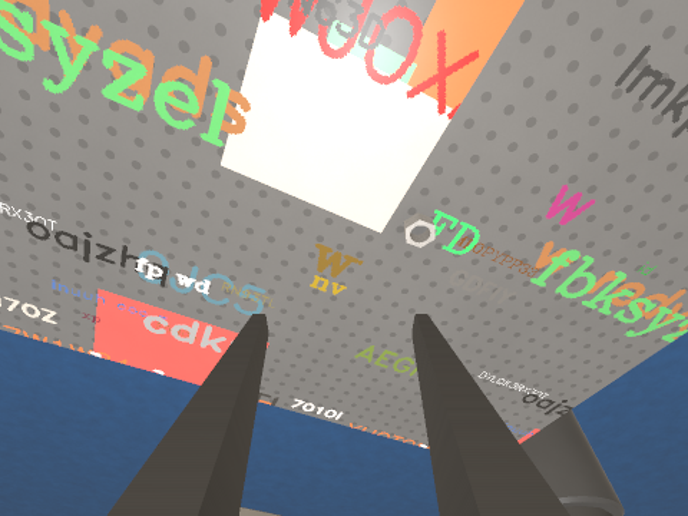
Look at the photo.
Input: How far is the nut at pixel [423, 235] from me, looking through this camera?
Output: Approx. 0.5 feet
Input: Quick check: how far is the surface at [672, 356] from the nut at pixel [423, 235]?
Output: Approx. 5.3 feet
Input: Estimate depth: the surface at [672, 356].
Output: Approx. 4.1 feet
Input: distance from camera to the surface at [575, 271]?
Output: Approx. 0.6 feet
